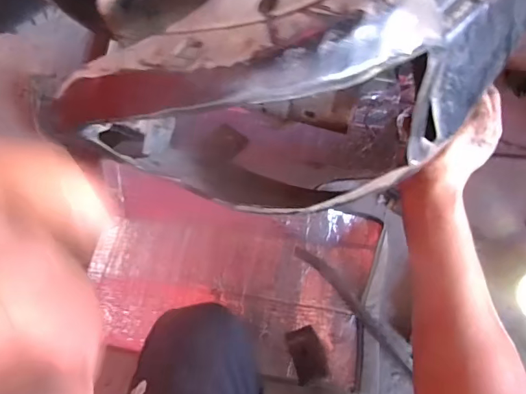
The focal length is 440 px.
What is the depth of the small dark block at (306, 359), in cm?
80.5
